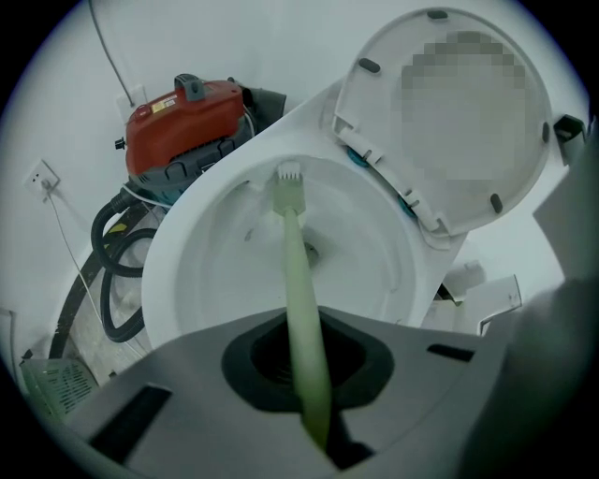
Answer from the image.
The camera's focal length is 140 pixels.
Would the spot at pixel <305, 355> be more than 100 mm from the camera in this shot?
No.
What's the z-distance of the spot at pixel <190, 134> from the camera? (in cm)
Around 16.1 cm.
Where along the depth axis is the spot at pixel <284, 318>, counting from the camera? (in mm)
Around 85 mm.
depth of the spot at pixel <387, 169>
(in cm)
Around 21.0 cm.
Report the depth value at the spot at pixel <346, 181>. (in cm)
Around 23.6 cm.
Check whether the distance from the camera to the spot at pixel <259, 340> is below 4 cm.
No.
